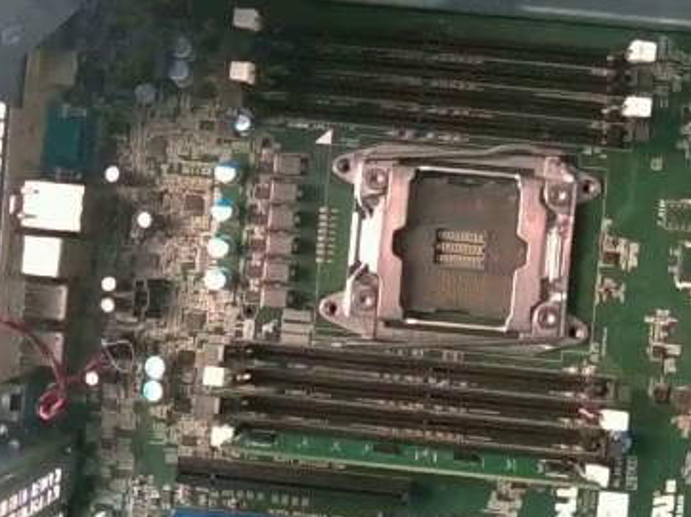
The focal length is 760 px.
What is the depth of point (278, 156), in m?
0.294
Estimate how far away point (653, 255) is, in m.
0.290
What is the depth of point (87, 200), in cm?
27.5
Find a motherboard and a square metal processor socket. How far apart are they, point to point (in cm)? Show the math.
Motherboard: at (420, 263), depth ≈ 29.1 cm
Square metal processor socket: at (458, 234), depth ≈ 29.1 cm
Offset across the image ≈ 1.8 cm
Depth offset = 29.1 - 29.1 = 0.0 cm
Total distance = sqrt(offset across the image^2 + depth offset^2) = sqrt(1.8^2 + 0.0^2) = 1.8 cm
